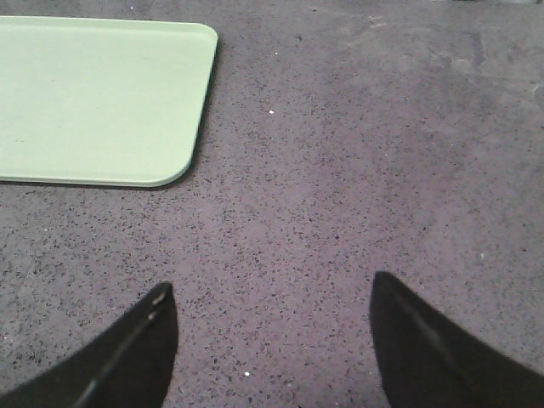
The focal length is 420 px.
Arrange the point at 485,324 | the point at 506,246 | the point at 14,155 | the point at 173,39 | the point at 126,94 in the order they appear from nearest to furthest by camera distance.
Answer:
1. the point at 485,324
2. the point at 506,246
3. the point at 14,155
4. the point at 126,94
5. the point at 173,39

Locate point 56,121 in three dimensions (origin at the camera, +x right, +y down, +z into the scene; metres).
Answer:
(-0.212, -0.073, 0.420)

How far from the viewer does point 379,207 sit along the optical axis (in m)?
0.359

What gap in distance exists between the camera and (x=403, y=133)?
42.1 cm

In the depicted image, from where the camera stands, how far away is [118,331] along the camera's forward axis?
0.087m

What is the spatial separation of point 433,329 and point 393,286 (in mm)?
21

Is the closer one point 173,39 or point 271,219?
point 271,219

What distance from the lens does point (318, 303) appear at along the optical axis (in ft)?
0.993

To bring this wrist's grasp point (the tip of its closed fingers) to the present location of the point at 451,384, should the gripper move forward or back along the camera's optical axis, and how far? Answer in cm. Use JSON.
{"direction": "back", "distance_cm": 4.9}

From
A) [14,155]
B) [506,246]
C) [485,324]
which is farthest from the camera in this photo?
[14,155]

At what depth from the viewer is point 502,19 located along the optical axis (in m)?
0.572

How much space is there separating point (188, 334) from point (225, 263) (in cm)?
5.9

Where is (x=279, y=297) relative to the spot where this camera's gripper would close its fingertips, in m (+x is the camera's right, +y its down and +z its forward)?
(0.004, 0.043, 0.189)

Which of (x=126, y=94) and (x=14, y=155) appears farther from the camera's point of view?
(x=126, y=94)

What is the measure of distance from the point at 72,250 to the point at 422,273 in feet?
0.886

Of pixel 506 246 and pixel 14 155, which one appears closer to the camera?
pixel 506 246

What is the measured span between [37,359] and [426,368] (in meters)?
0.276

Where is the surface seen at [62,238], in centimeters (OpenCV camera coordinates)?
(-16.4, 3.5, 33.5)

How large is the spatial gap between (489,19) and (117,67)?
48.7 cm

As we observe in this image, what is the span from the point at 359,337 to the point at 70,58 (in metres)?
0.437

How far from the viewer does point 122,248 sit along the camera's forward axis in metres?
0.330

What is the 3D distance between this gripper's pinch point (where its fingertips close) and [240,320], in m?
0.187

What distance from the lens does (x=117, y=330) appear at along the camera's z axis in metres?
0.087

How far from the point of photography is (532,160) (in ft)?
1.313

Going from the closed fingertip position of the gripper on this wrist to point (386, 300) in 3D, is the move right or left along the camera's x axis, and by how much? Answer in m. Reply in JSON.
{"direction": "right", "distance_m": 0.025}

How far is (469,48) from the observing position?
0.524 m

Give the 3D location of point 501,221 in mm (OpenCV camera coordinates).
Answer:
(194, 23, 353)
